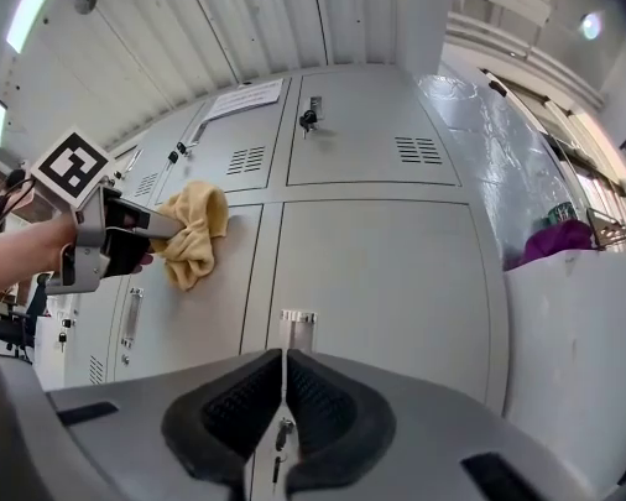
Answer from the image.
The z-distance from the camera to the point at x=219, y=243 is 24.6 centimeters.
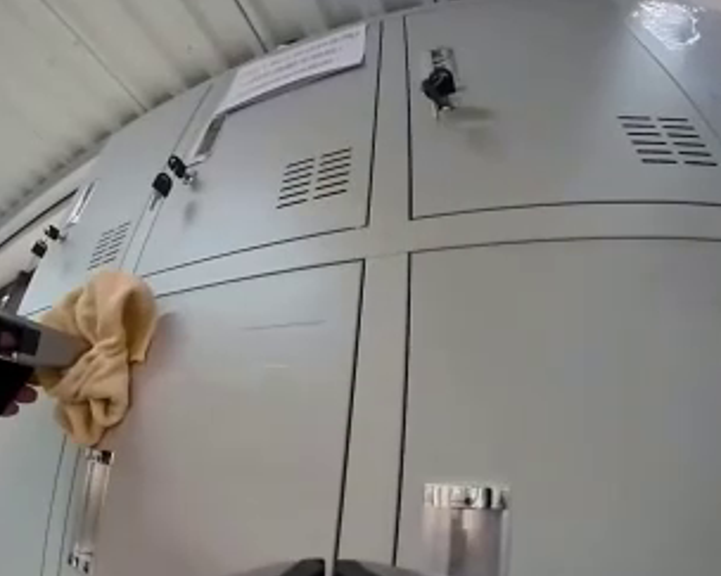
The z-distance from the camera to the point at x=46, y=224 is 183.6 centimeters.
